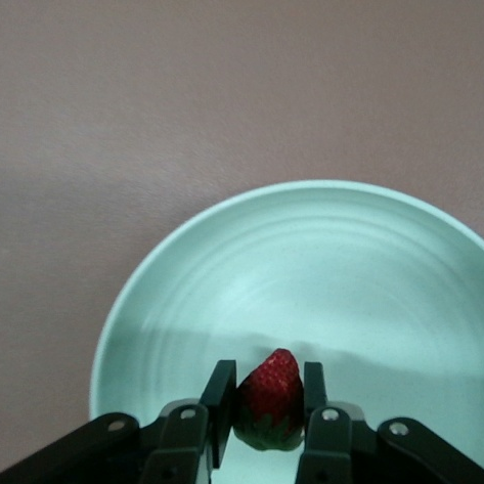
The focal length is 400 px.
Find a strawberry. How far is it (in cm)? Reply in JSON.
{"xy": [270, 400], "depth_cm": 13.9}
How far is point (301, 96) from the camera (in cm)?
18.6
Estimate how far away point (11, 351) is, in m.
0.202
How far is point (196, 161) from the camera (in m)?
0.191
